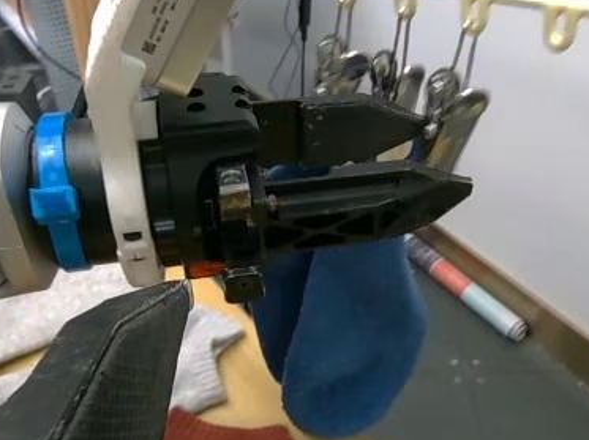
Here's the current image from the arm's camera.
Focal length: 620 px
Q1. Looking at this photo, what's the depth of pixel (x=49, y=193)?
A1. 18.1 centimetres

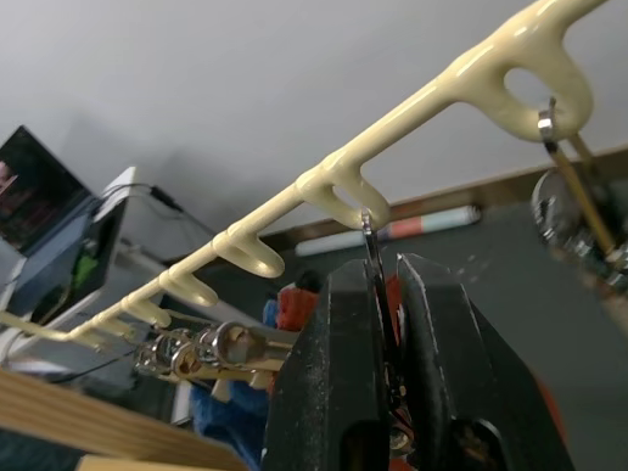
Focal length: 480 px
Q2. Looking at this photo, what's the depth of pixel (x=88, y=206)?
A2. 118.0 centimetres

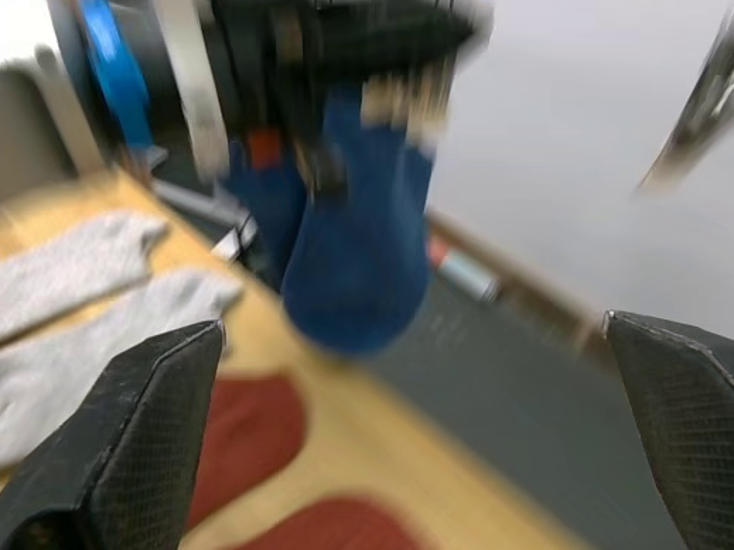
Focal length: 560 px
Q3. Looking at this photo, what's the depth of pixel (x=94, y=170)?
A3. 16.4 centimetres

